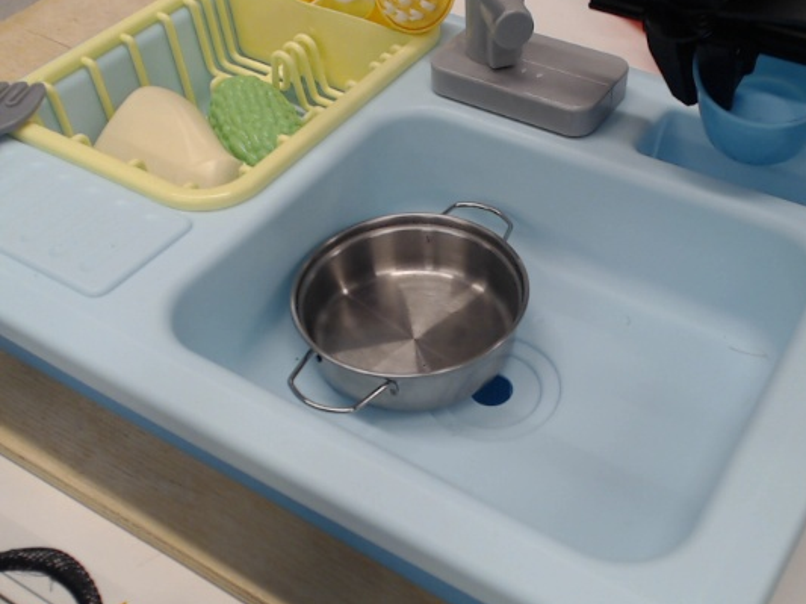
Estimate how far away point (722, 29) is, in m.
0.347
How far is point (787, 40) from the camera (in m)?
0.335
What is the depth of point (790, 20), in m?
0.318
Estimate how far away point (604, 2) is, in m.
0.371
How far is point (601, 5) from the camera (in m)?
0.374
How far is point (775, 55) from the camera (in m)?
0.344
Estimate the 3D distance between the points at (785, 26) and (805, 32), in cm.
0.8
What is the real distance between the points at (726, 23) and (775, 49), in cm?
2.1
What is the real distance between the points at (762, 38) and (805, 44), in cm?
1.5
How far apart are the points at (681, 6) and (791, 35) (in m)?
0.042
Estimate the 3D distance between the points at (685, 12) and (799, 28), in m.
0.042
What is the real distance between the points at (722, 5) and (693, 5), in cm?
1.1
